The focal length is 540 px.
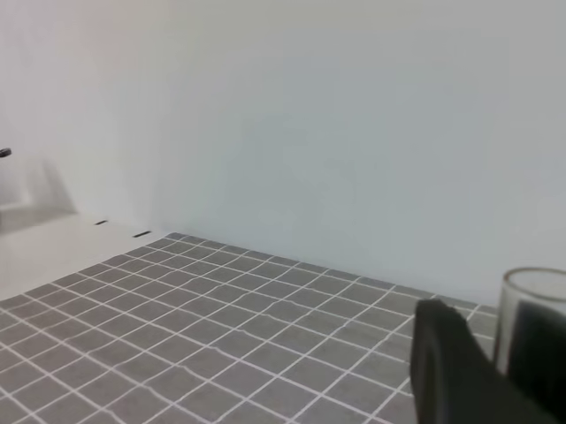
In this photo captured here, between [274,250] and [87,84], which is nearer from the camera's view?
[274,250]

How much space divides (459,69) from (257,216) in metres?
0.344

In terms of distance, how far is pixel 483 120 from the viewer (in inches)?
20.00

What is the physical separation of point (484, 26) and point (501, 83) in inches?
2.09

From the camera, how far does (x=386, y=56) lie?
553 millimetres

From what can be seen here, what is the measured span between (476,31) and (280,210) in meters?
0.328

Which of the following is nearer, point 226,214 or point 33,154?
point 226,214

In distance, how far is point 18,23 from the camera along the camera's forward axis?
1.075 m

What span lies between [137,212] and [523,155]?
676 millimetres

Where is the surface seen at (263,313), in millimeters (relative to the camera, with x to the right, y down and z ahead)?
(-10, 94, 586)

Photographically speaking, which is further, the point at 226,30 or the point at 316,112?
the point at 226,30

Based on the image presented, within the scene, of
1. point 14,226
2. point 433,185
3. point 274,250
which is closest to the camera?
point 433,185

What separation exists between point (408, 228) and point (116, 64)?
22.07 inches

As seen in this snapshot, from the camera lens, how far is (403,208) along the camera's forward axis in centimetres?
59.4

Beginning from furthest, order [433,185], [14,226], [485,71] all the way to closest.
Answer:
[14,226] → [433,185] → [485,71]

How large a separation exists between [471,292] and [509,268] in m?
0.051

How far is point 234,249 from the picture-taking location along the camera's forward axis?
790 millimetres

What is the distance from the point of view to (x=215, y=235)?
0.835 metres

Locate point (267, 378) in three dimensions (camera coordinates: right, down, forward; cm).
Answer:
(-0.5, 13.2, 46.8)

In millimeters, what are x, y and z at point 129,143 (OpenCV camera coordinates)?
(-246, -143, 925)

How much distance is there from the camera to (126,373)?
1.638 feet

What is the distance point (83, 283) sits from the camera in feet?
2.366

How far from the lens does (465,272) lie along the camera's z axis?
56.6 centimetres
